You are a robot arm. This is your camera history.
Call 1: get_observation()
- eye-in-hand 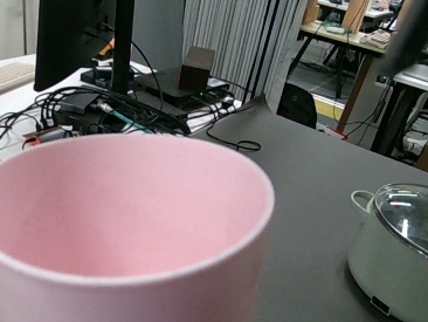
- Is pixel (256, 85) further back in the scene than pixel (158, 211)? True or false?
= True.
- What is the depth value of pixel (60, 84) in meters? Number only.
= 1.32
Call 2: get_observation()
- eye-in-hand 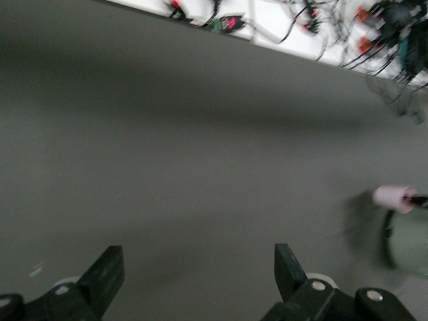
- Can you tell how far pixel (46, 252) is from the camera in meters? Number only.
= 0.38
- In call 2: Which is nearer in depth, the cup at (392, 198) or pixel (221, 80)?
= pixel (221, 80)
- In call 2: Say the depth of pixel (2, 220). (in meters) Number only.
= 0.36
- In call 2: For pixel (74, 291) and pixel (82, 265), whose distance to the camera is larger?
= pixel (82, 265)
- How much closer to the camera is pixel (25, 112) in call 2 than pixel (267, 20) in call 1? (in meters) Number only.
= 0.96
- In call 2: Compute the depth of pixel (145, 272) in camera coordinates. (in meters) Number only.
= 0.46
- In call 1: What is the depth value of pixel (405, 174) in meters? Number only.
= 1.21
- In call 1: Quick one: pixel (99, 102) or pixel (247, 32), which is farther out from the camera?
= pixel (247, 32)
